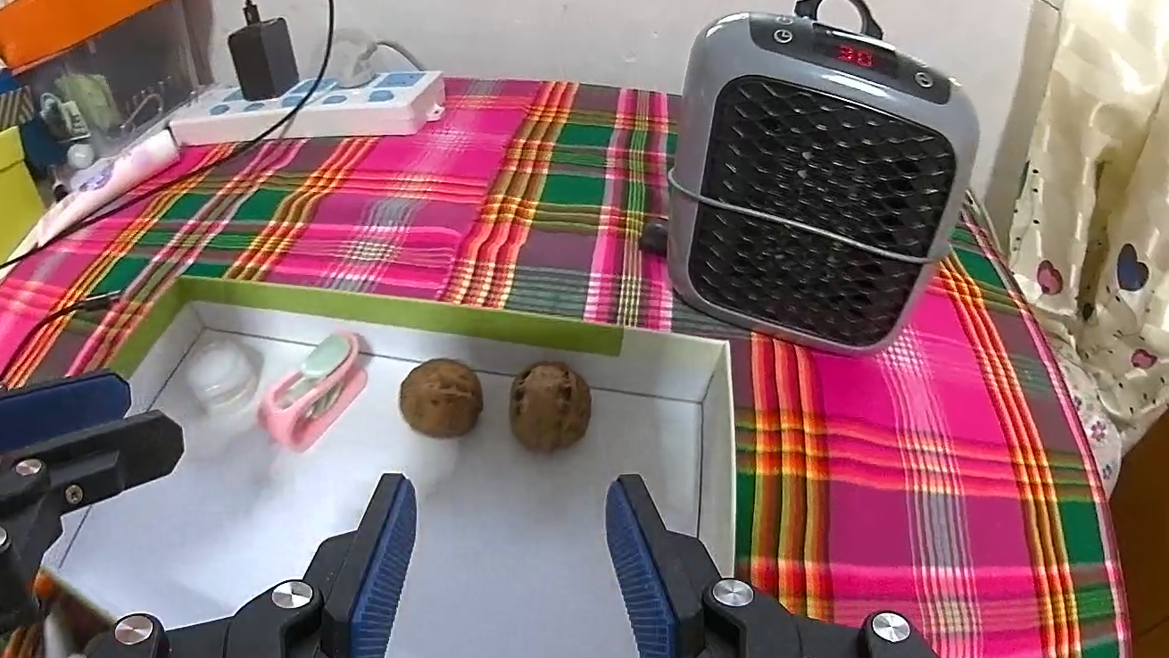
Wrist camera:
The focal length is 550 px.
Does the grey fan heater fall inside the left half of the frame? No.
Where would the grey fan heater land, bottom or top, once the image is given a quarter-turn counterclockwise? Top.
